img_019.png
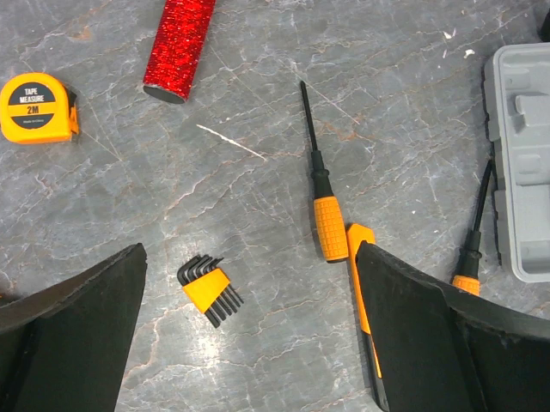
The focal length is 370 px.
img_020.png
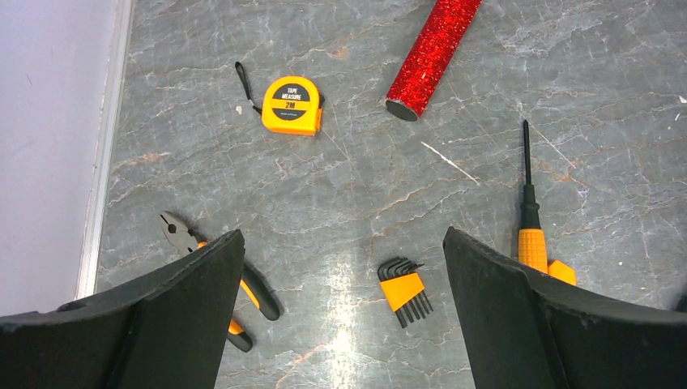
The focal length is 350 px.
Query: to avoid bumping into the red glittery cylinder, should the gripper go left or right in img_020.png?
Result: left
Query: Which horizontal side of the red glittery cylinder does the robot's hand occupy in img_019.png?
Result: right
